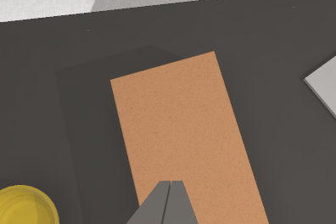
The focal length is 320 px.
The bowl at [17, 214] sideways from the fingers: how far, in inches? A rough figure will do. Just the number. Use signs: + is right.
-7
Tell me whether the bowl is above or below the gripper axis in the wrist view, and how far. In inches, please. A rough figure will do. Just the number. Use signs: + is down.
5
How much reach is still needed along the approach axis to get level with the bowl, in inches? A rough figure will do. Just the number.
8
